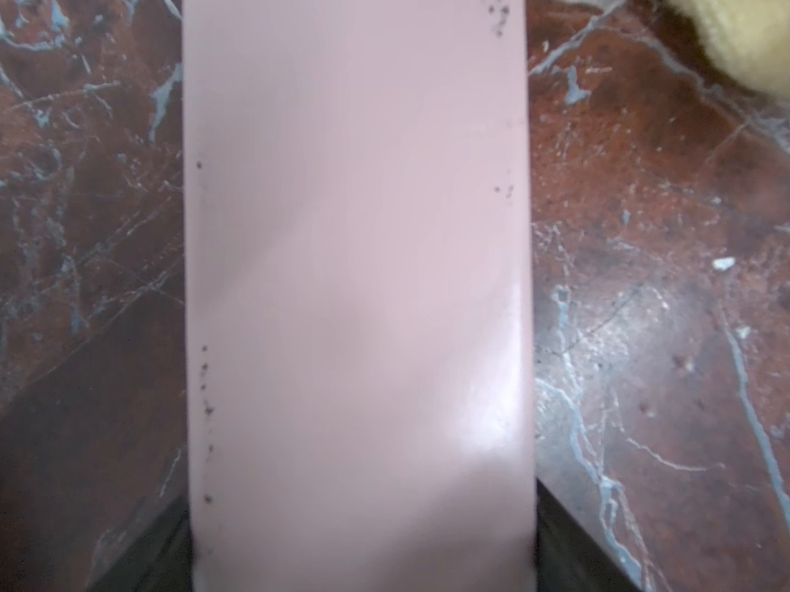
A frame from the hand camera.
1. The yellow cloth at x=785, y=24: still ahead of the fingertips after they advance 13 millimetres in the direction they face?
Yes.
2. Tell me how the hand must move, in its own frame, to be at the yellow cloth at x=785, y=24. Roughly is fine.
8 centimetres right; 10 centimetres up; 2 centimetres forward.
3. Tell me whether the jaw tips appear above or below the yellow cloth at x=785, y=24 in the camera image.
Below.
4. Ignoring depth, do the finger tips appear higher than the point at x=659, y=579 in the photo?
Yes.
